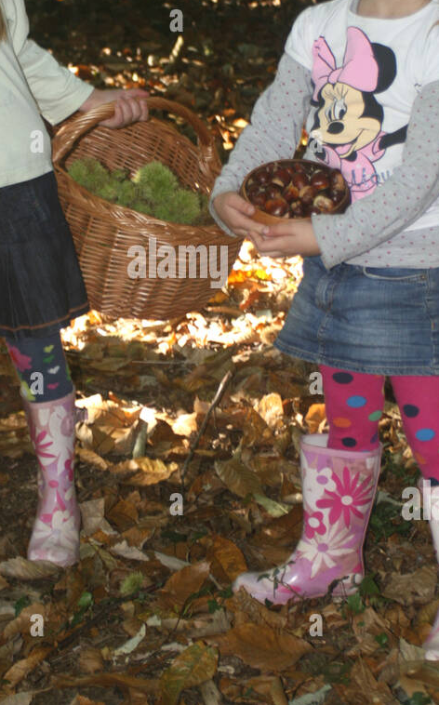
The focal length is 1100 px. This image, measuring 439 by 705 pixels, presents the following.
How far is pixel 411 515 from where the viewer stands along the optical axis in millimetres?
3305

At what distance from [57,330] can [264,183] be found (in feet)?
2.74

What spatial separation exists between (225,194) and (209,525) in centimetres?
119

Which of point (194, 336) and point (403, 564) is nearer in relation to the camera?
point (403, 564)

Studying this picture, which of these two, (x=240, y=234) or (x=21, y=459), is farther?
(x=21, y=459)

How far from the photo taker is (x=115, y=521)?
3403mm

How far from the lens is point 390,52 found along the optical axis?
95.4 inches

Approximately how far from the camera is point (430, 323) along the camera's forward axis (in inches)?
100

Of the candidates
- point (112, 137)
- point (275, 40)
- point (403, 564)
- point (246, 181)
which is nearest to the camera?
point (246, 181)

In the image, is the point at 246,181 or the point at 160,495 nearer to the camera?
the point at 246,181

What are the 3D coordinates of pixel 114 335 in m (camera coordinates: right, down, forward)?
(-0.43, -0.07, 4.54)

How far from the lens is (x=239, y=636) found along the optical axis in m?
2.84

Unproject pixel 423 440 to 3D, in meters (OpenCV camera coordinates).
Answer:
(0.48, 0.21, 2.64)

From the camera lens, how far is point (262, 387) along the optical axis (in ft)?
13.4

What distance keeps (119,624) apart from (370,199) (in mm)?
1349

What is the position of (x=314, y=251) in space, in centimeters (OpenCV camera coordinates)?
(21, -22, 241)

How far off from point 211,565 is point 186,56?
16.6 ft

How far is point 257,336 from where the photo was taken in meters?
4.48

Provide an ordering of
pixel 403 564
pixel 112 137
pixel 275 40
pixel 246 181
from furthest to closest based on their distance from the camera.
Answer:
pixel 275 40, pixel 112 137, pixel 403 564, pixel 246 181

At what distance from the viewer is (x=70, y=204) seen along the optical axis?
3.24 metres

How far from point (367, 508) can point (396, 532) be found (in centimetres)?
36

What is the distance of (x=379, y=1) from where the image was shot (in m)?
2.47

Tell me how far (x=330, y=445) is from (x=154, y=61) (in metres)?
5.12
